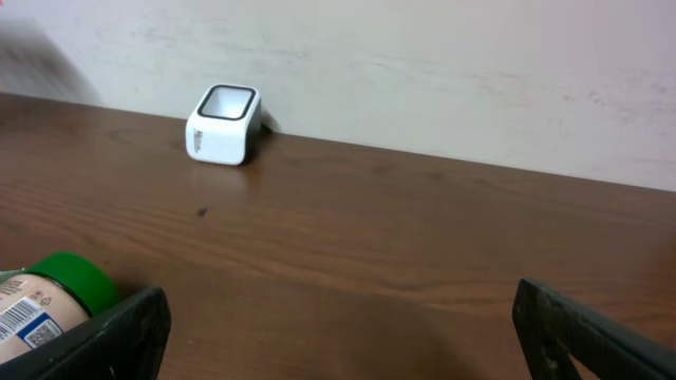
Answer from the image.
does the camera sit more than 10 in from the surface at (608, 111)
Write 1 for yes and 0 for no. -> 1
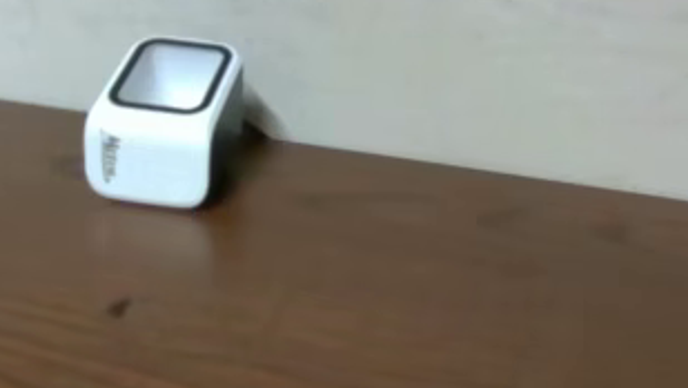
does the camera sit more than 9 in from the surface at (377, 324)
Write 1 for yes and 0 for no. -> 1
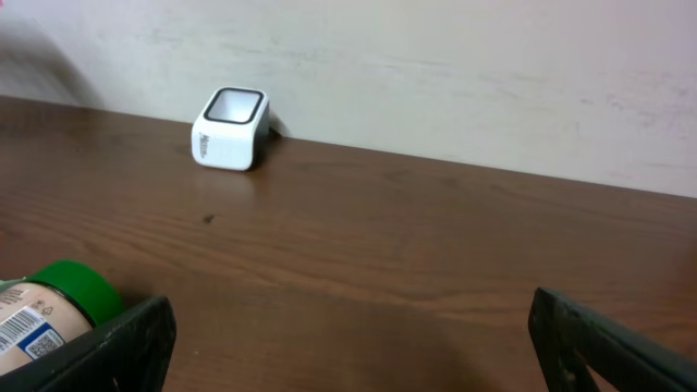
does the camera sit more than 9 in from the surface at (566, 29)
Write 1 for yes and 0 for no. -> 1
